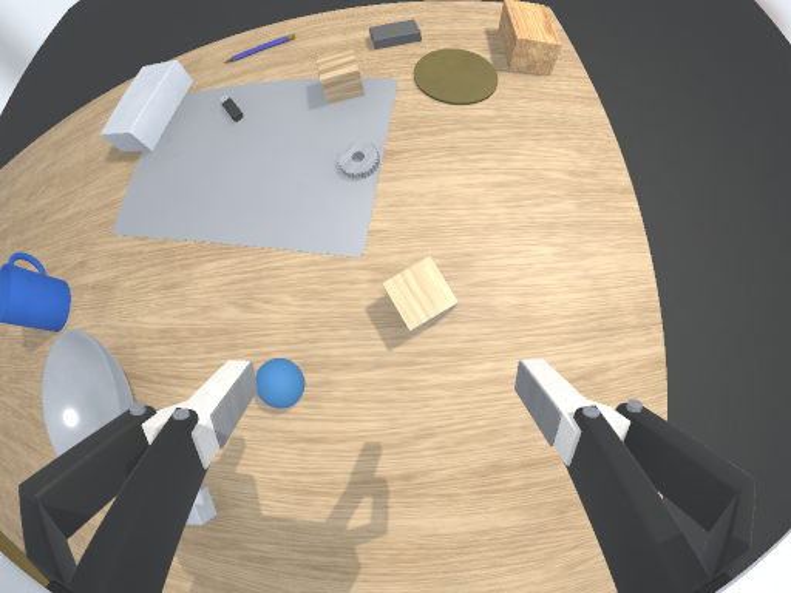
forward gap from the jaw tips along the gripper's axis to the ball = 11.2 centimetres
vertical gripper jog to the bowl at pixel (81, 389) in wrist frame = down 12.4 centimetres
claw alignment to point (144, 124) = left 29.2 centimetres, then up 17.4 centimetres
lateral correction for the plug = left
